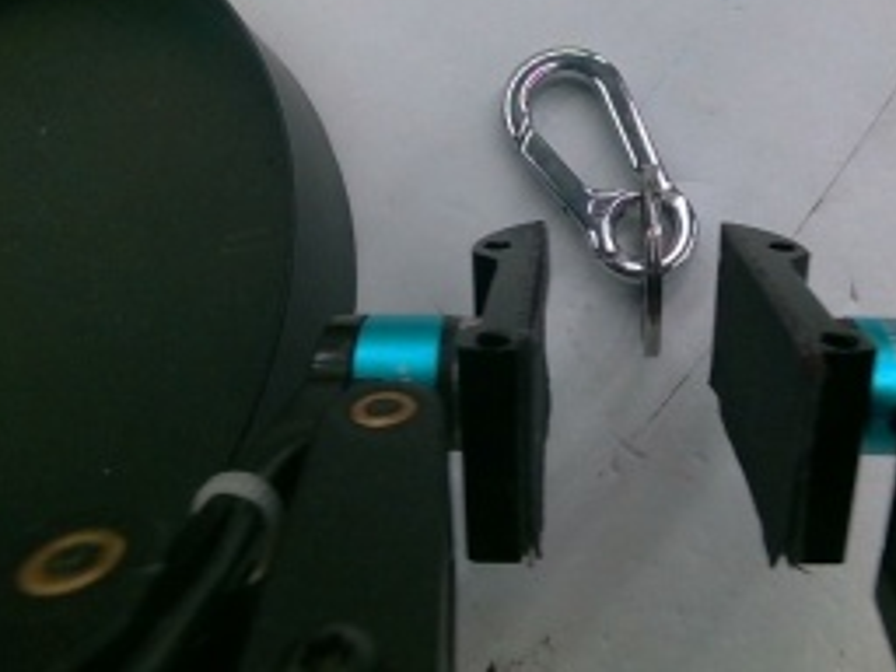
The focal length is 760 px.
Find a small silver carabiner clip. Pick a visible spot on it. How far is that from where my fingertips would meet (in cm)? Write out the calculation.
Where the fingertips would meet: at (625, 302), depth: about 11.4 cm
Small silver carabiner clip: at (600, 208), depth: about 13.4 cm
Ahead = object depth - fingertip depth = 13.4 - 11.4 = 2.0 cm
Right of the fingertips: about -0.3 cm
Down from the fingertips: about -1.5 cm
Distance = sqrt(ahead^2 + right^2 + down^2) = sqrt(2.0^2 + (-0.3)^2 + (-1.5)^2) = 2.5 cm
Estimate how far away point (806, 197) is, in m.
0.136
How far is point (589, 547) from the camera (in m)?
0.122
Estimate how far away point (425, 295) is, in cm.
13.5
